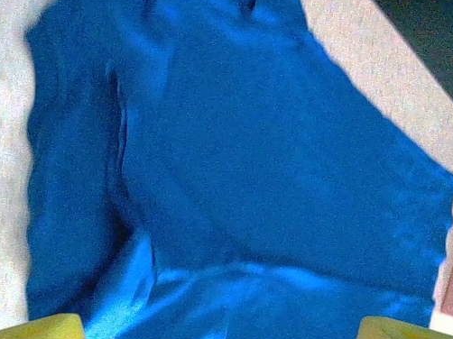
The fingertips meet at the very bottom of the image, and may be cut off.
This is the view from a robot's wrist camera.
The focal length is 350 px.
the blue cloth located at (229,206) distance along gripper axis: 242 millimetres.
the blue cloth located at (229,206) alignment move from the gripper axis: 9 millimetres to the right; 88 millimetres down.
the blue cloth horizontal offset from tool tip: 9 millimetres to the right.
